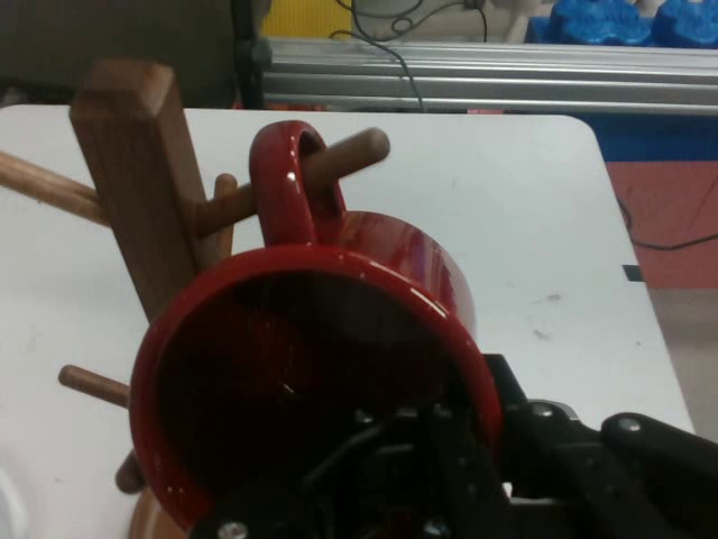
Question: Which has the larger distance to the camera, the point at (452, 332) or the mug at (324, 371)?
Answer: mug at (324, 371)

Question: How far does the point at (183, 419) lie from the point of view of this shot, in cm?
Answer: 18.0

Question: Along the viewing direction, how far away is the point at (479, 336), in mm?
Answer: 526

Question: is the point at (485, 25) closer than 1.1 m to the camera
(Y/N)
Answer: N

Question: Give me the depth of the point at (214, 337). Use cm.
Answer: 19.0

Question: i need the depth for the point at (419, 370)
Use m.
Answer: 0.209

